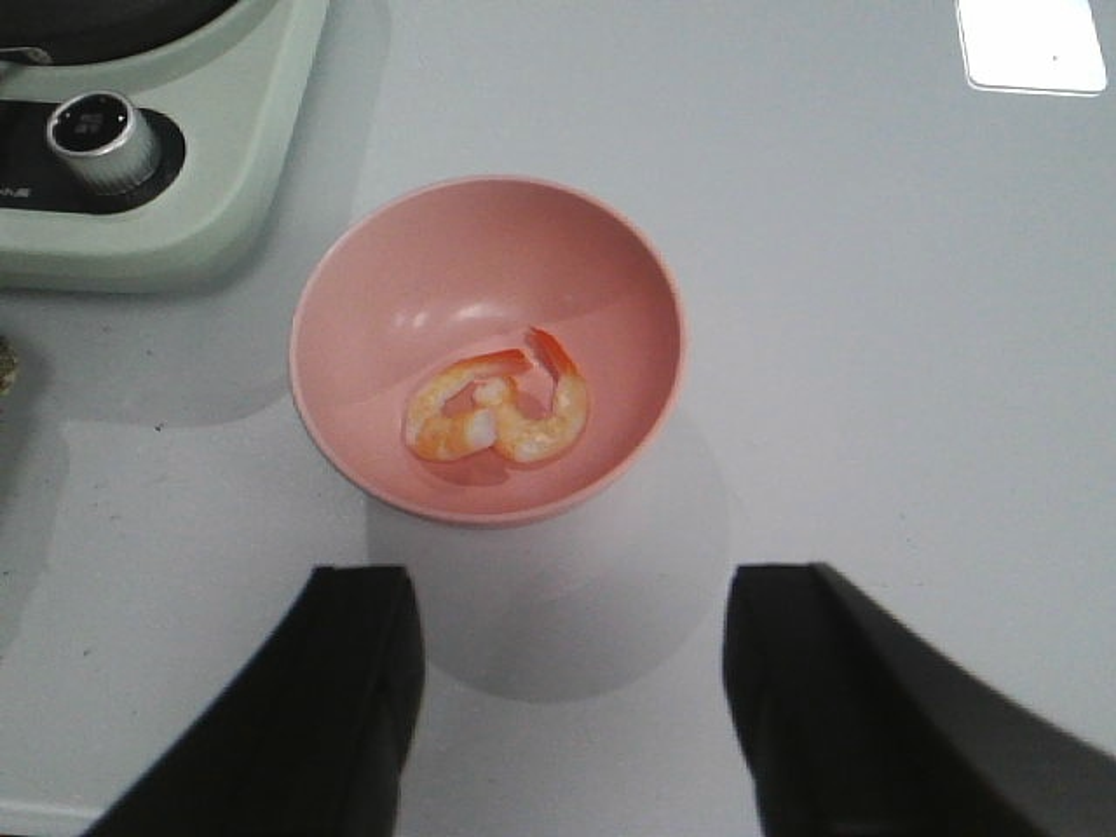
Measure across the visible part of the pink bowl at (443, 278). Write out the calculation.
True span ≈ 13.3 cm
Edges: (290, 350), (684, 350)
Span in the image = 684 - 290 = 394 px
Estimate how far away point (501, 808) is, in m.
0.283
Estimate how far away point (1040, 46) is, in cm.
42.7
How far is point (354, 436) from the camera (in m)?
0.308
